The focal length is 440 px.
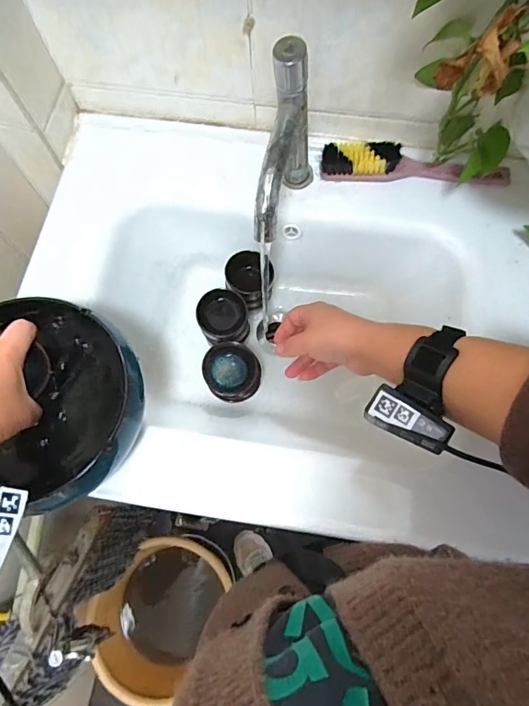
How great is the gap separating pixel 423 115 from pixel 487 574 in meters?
0.49

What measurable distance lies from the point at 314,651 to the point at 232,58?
0.55m

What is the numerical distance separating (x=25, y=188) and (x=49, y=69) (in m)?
0.18

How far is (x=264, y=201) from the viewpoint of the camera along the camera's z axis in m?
0.42

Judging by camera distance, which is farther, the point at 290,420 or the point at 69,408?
the point at 290,420

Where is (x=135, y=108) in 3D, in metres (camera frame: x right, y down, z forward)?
(-0.166, -0.314, 0.566)

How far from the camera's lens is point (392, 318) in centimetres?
61.4

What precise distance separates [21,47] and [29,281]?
0.811ft

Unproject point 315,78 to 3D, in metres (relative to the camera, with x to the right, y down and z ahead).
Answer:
(0.057, -0.305, 0.490)

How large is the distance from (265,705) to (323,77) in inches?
21.74

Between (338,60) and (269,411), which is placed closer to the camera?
(338,60)

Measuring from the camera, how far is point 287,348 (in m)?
0.47

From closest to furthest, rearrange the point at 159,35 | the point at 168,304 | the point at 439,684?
1. the point at 439,684
2. the point at 159,35
3. the point at 168,304

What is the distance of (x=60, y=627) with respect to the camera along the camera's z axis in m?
0.67

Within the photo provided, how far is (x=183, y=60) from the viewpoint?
49.9 cm

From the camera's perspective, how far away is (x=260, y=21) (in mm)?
440

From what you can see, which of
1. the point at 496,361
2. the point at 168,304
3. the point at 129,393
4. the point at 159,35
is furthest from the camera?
the point at 168,304

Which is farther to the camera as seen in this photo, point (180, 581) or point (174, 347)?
point (180, 581)

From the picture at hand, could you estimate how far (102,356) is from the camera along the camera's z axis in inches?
17.59

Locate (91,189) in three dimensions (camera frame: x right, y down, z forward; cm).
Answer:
(-21.1, -19.8, 53.5)

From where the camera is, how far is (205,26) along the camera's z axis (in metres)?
0.46

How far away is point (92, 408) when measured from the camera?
0.44 meters

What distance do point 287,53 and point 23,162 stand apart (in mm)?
409
